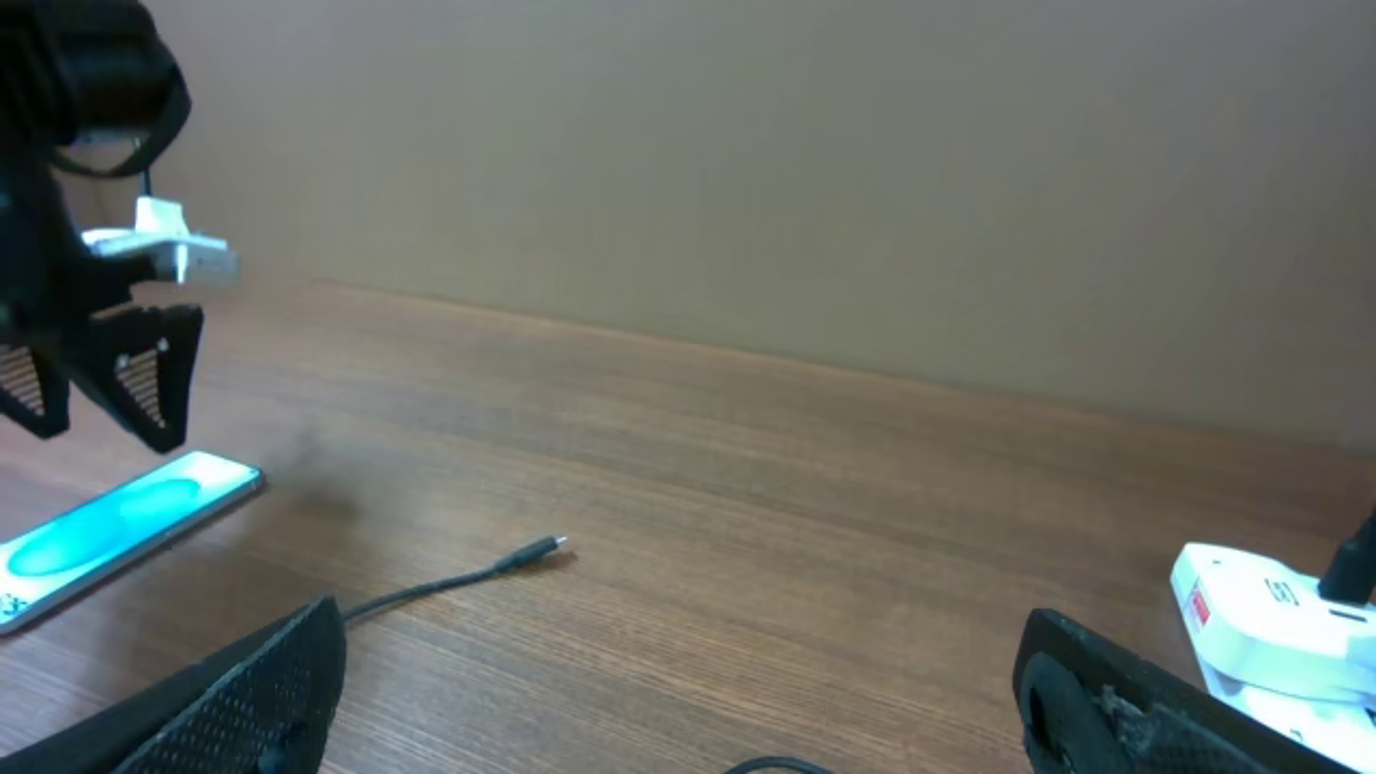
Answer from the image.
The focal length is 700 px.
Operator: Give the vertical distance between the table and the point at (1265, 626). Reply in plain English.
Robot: Its height is 52 mm.
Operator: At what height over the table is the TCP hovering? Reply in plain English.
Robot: I'd estimate 181 mm.
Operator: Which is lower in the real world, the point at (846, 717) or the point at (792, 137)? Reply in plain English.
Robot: The point at (846, 717) is lower.
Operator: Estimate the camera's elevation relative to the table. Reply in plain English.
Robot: The camera is at 254 mm.
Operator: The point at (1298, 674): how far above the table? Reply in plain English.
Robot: Its height is 39 mm.
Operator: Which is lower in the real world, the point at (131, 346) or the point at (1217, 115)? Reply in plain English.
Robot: The point at (131, 346) is lower.
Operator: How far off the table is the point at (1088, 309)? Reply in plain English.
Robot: It's 80 mm up.
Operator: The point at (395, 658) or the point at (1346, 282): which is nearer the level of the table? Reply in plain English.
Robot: It's the point at (395, 658).
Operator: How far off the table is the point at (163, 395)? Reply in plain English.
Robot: It's 85 mm up.
